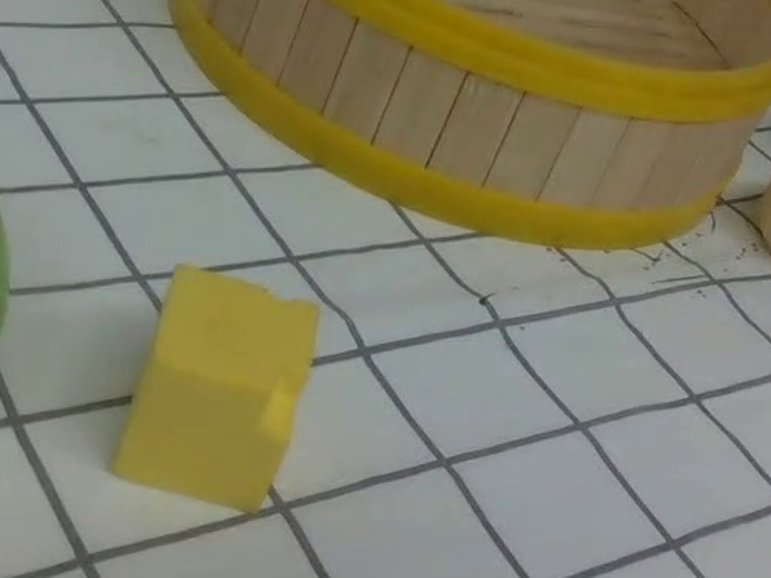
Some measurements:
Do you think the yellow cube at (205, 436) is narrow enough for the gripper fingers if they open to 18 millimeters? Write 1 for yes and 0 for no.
0

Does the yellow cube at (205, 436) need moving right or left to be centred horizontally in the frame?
right

